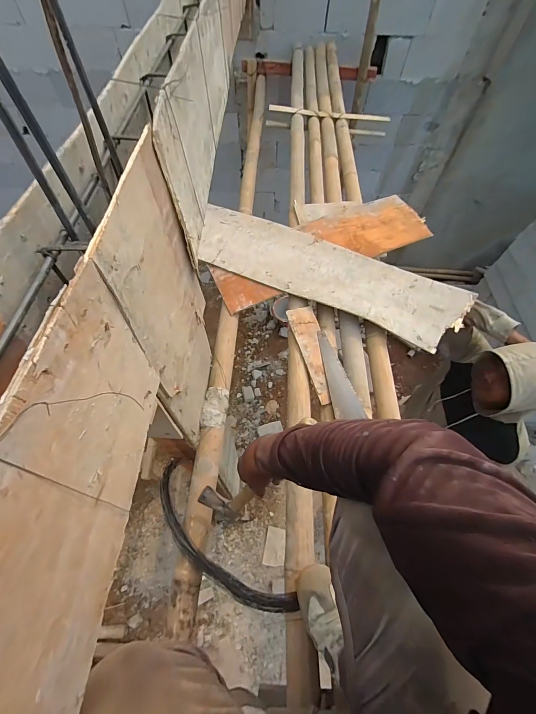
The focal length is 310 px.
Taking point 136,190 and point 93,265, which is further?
point 136,190

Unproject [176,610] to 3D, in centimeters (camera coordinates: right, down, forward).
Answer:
(-17.2, 47.7, 60.4)

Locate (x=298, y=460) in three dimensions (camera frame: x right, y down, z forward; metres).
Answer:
(0.040, 0.135, 0.412)

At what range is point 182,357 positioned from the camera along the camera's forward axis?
1.914 ft

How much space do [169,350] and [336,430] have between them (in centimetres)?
29.6

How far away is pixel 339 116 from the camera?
5.033ft

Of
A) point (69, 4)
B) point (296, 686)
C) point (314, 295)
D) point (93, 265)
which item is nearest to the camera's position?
point (93, 265)

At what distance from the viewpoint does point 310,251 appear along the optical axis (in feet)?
3.359

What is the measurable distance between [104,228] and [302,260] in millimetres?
786

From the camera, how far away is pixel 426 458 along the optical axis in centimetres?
27.8

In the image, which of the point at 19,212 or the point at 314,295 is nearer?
the point at 19,212

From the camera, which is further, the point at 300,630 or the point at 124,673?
the point at 300,630

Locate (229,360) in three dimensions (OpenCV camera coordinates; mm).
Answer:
(-108, 8, 889)

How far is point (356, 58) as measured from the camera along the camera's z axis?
202.4cm

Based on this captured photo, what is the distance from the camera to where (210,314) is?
1.179 metres

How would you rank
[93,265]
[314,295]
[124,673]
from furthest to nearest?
[314,295], [124,673], [93,265]

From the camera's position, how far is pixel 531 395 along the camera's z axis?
921 millimetres

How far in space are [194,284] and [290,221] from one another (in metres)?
0.679

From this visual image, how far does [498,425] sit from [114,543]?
1189 millimetres

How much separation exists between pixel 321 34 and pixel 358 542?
2.767 metres

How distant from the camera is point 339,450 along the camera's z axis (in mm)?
355

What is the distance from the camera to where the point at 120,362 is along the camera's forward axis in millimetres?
342

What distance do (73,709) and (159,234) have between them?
1.686ft
